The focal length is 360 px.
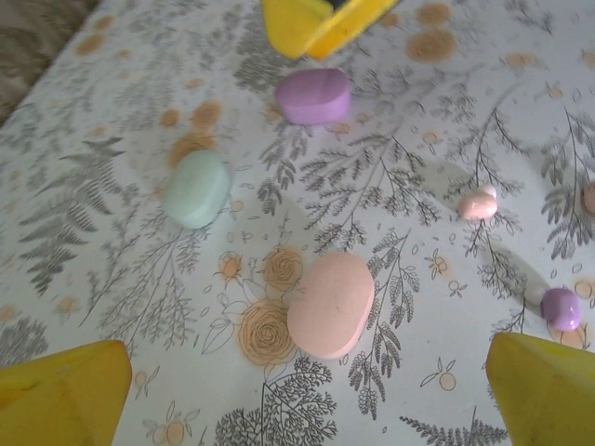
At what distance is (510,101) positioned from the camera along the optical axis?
25.5 cm

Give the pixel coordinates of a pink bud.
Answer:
(479, 204)

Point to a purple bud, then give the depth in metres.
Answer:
[561, 308], 0.177 metres

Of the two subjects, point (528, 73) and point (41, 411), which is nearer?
point (41, 411)

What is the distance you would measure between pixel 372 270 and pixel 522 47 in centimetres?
21.2

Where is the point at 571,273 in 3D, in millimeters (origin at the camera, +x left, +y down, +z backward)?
(-148, 27, -195)

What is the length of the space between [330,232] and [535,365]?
0.568ft

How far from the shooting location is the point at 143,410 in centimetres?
22.1

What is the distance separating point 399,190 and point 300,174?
0.241ft

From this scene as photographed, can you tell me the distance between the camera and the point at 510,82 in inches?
10.33

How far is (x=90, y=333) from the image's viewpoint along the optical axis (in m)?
0.26

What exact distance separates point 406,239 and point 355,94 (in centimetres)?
13.6

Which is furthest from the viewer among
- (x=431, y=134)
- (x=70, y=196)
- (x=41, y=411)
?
(x=70, y=196)

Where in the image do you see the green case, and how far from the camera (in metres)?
(196,190), 0.258 metres

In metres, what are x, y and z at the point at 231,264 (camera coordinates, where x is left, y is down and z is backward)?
(0.048, 0.028, -0.252)

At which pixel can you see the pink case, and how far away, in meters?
[332,304], 0.194 meters

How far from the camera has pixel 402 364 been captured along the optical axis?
0.20 m

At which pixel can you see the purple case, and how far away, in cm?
(313, 95), 27.0 cm

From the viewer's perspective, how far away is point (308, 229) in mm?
249

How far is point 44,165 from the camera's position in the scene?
1.174ft

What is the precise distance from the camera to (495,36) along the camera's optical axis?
0.29 metres

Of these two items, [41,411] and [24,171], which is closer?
[41,411]
